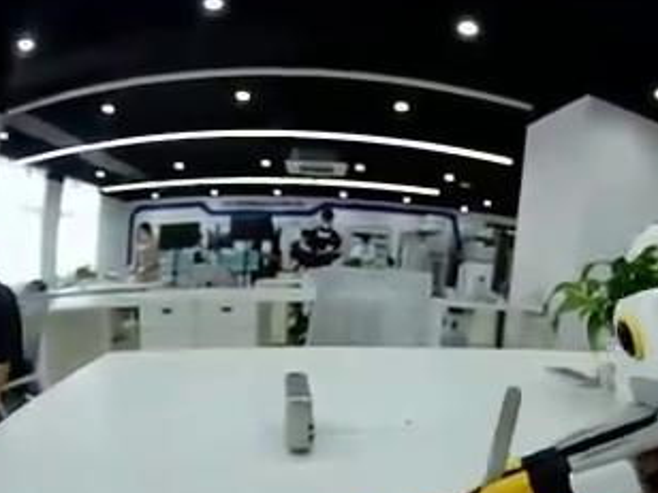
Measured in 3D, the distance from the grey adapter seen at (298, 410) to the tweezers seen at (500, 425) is 0.32 m.
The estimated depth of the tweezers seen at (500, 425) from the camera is 0.20 m.
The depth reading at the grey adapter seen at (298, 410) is 0.48 m.
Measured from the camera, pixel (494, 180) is 5.07 m away.
